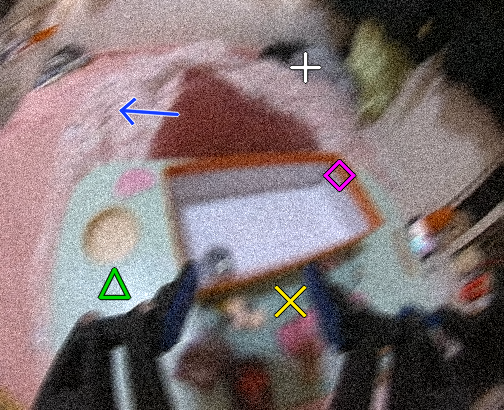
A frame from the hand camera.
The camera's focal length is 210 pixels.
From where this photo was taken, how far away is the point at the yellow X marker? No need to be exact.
Around 8 inches.

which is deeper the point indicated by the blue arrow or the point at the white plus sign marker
The point at the white plus sign marker is further away.

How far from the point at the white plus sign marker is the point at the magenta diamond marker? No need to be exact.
I get 38 inches.

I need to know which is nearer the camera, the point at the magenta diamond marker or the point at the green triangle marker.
the point at the green triangle marker

